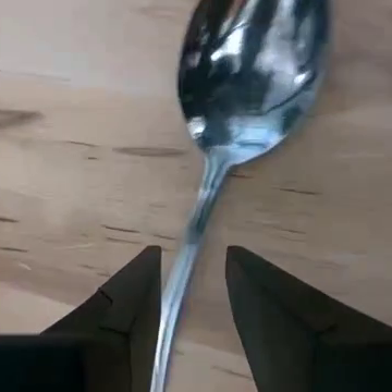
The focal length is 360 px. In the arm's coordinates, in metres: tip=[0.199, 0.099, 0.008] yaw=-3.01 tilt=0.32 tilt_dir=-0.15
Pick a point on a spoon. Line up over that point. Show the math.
Spoon: at (251, 65)
Where the gripper would land: (203, 239)
Gap right in the picture ≈ 0.014 m
Gap up in the picture ≈ 0.057 m
Picture right, in the arm's axes = (cos(yaw), sin(yaw)) = (cos(-3.01), sin(-3.01)) = (-0.991, -0.131)
Picture up, in the arm's axes = (-sin(yaw), cos(yaw)) = (0.131, -0.991)
Move = gap right × picture right + gap up × picture up = 0.014 × (-0.991, -0.131) + 0.057 × (0.131, -0.991) = (-0.006, -0.058) m
Target = tip + move = (0.199, 0.099) + (-0.006, -0.058) = (0.193, 0.041) m
Distance to move = √((-0.006)² + (-0.058)²) = 0.058 m
Already lined up (within 0.02 m)? 0.058 ≥ 0.02, so no
